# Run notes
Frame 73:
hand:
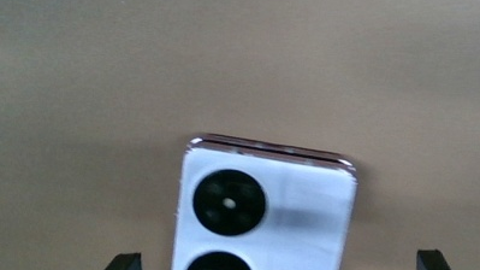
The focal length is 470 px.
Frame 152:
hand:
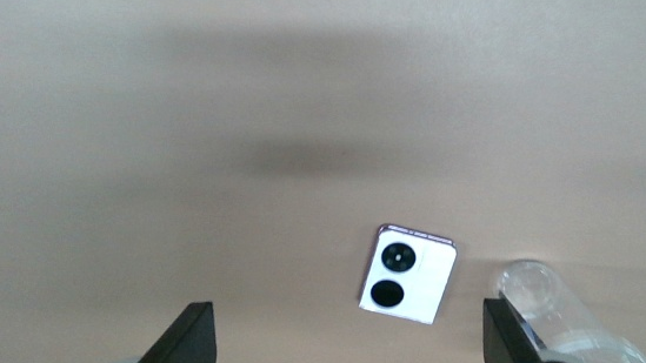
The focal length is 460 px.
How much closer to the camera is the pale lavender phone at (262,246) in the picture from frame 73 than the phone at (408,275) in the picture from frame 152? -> 227 mm
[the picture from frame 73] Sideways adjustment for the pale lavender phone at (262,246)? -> 10 mm left
